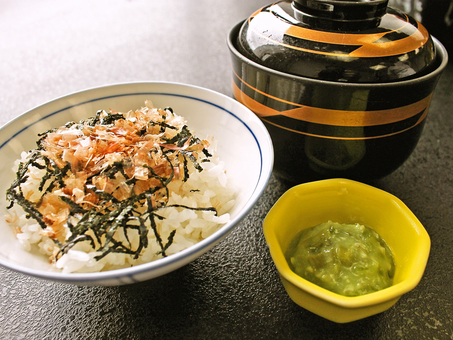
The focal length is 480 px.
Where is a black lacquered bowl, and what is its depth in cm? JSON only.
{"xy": [335, 119], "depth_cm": 24.0}
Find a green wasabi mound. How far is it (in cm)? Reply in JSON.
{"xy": [342, 258], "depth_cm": 21.5}
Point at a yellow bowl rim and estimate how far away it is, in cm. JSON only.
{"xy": [332, 295], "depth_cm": 19.3}
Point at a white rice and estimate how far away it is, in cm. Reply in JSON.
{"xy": [172, 220], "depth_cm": 22.0}
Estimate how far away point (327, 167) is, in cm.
26.0
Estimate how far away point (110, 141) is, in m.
0.24
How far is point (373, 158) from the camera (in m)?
0.26
